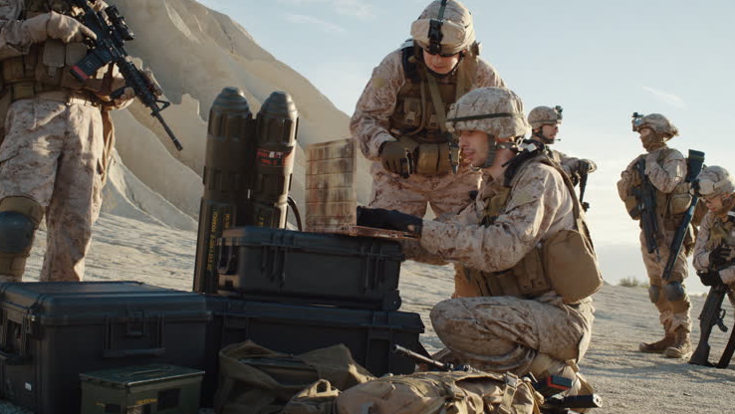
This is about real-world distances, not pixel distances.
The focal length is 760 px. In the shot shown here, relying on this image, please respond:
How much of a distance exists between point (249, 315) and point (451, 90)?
7.83 feet

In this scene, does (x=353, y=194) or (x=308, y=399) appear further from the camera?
(x=353, y=194)

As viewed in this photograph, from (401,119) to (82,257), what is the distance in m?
2.24

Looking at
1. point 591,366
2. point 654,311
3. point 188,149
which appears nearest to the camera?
point 591,366

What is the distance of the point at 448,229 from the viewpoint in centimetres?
369

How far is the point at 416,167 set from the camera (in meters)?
5.11

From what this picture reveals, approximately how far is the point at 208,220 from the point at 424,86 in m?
1.70

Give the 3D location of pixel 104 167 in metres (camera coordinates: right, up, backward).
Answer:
(-1.62, 0.24, -4.72)

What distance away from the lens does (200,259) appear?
4.99 meters

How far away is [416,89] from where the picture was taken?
5.22 m

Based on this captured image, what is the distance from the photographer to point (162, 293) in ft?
11.2

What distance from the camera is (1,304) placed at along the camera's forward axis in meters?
3.39

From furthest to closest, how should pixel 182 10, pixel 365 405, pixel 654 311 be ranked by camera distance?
pixel 182 10 > pixel 654 311 > pixel 365 405

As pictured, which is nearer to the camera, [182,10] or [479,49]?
[479,49]

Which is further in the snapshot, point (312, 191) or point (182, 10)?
point (182, 10)

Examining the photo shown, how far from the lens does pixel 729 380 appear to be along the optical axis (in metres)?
6.48

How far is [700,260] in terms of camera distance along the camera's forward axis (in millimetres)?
7556

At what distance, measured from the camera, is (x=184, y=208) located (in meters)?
19.5

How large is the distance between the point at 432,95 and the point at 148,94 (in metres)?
1.86

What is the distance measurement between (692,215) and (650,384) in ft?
9.98

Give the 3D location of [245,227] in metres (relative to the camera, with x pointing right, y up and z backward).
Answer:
(-0.60, -0.10, -3.75)

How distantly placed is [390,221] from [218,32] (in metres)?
26.4

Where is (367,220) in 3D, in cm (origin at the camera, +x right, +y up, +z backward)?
(0, -7, -389)
